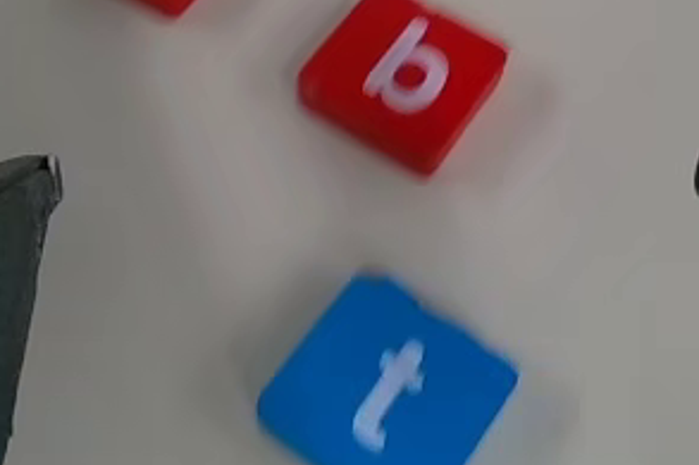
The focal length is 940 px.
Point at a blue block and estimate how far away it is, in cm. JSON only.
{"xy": [390, 394], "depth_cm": 14.7}
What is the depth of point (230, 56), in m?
0.194
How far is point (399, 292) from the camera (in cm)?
15.6
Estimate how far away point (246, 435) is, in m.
0.150
